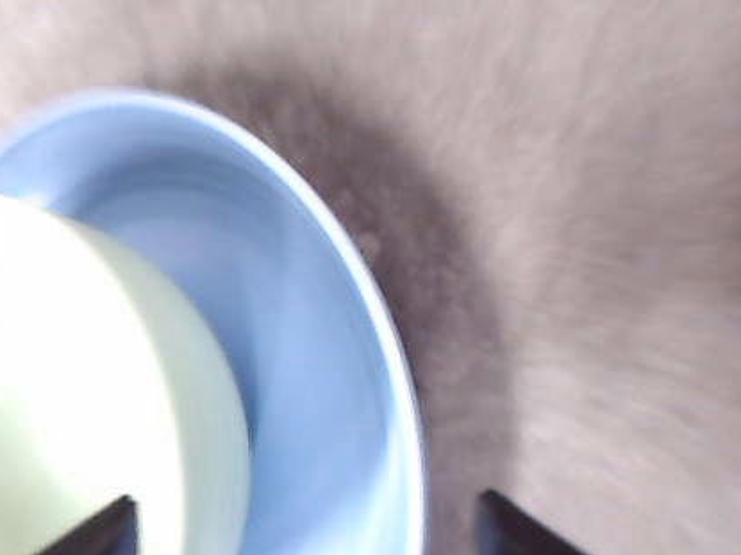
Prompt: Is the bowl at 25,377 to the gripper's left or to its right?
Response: The bowl at 25,377? left.

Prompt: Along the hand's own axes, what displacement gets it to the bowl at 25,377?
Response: Go 3.4 inches to the left, 1.3 inches down and 4.9 inches forward.

